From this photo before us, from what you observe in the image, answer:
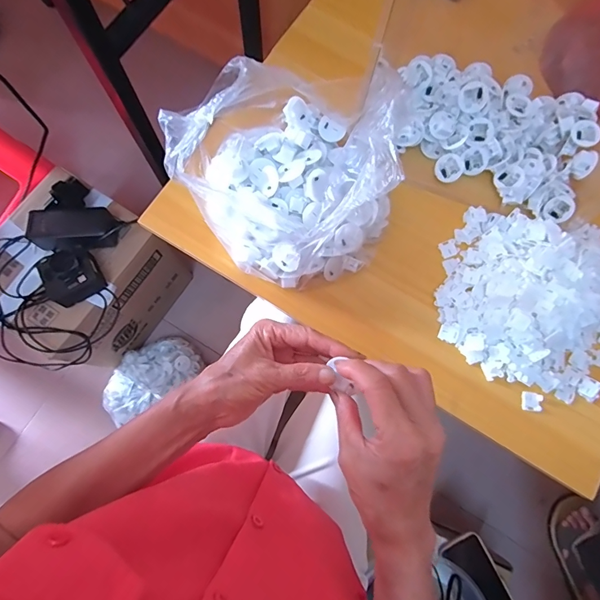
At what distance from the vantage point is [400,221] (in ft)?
1.547

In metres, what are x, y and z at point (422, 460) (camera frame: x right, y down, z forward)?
(0.075, 0.099, 0.235)

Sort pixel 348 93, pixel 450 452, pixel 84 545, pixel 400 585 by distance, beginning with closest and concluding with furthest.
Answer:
pixel 84 545 < pixel 400 585 < pixel 348 93 < pixel 450 452

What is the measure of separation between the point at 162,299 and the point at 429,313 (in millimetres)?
647

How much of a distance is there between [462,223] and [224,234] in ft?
0.948

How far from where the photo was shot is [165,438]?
306 mm

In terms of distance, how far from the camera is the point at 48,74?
122.4 centimetres

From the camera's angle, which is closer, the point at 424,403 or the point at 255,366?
the point at 424,403

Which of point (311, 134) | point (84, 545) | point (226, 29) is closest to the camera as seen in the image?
point (84, 545)

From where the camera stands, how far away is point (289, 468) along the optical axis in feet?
1.658

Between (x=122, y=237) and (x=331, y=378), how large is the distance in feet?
1.802

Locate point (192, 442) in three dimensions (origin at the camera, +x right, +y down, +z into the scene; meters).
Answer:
(-0.088, 0.117, 0.313)

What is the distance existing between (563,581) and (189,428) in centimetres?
95.4

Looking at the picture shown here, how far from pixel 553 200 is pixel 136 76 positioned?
65.1 cm

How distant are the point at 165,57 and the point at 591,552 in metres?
1.207

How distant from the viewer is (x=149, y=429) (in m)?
0.304

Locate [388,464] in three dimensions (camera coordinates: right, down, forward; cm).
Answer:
(5.4, 10.1, 23.6)

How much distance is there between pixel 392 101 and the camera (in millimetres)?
344

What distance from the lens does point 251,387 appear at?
0.293 m

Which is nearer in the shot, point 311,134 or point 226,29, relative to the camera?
point 311,134

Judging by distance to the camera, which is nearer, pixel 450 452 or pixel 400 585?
pixel 400 585

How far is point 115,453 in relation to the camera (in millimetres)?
309

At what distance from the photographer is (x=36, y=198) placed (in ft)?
2.223
